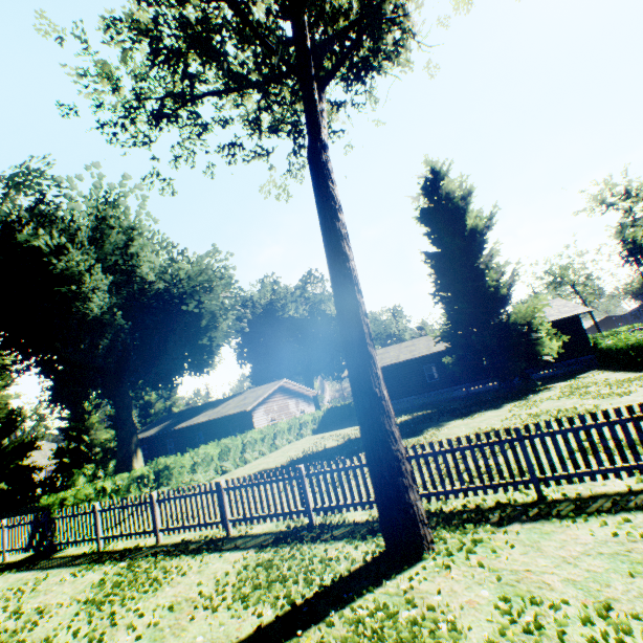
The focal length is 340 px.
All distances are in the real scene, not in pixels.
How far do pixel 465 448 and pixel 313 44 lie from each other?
12038 mm

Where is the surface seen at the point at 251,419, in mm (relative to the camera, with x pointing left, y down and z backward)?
(6373, 9007, -30569)

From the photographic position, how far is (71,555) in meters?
10.6

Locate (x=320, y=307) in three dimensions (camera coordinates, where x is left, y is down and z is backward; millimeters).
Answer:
(76, -2033, -50003)

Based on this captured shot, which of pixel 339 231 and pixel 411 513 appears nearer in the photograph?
pixel 411 513

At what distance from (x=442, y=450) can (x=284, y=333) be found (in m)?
37.6

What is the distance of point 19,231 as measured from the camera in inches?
960

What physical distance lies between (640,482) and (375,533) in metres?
4.99

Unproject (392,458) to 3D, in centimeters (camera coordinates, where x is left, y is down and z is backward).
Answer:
(-122, 237, -576)

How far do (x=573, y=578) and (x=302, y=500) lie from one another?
5678 millimetres

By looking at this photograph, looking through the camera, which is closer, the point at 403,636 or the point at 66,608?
the point at 403,636

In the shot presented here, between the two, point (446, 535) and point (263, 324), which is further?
point (263, 324)

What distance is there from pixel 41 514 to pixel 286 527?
9552 mm

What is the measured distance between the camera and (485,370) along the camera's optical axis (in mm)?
26656

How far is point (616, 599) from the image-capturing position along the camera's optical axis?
3610 millimetres

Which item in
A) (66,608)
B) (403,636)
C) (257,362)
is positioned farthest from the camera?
(257,362)

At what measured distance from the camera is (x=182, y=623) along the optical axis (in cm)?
523

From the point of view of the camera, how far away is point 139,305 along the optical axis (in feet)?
93.4

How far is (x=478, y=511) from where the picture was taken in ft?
21.1

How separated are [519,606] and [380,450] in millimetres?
2566

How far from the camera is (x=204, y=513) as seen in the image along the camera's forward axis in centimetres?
929

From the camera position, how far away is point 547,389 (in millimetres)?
21815

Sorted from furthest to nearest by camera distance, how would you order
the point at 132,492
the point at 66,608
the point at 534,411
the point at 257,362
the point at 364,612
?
1. the point at 257,362
2. the point at 534,411
3. the point at 132,492
4. the point at 66,608
5. the point at 364,612
